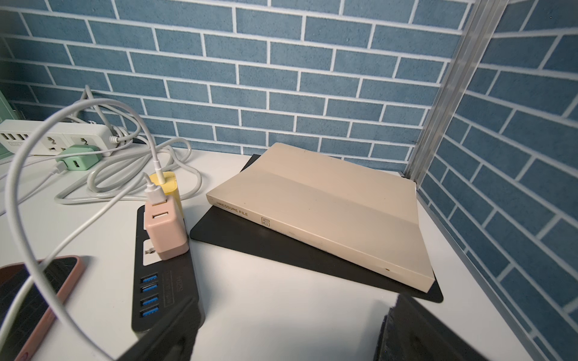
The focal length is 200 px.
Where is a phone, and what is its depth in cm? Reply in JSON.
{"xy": [69, 267], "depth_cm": 20.9}
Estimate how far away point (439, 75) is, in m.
0.404
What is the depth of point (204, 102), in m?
0.461
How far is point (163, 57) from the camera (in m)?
0.418
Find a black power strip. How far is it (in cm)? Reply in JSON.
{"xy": [165, 282], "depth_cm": 18.5}
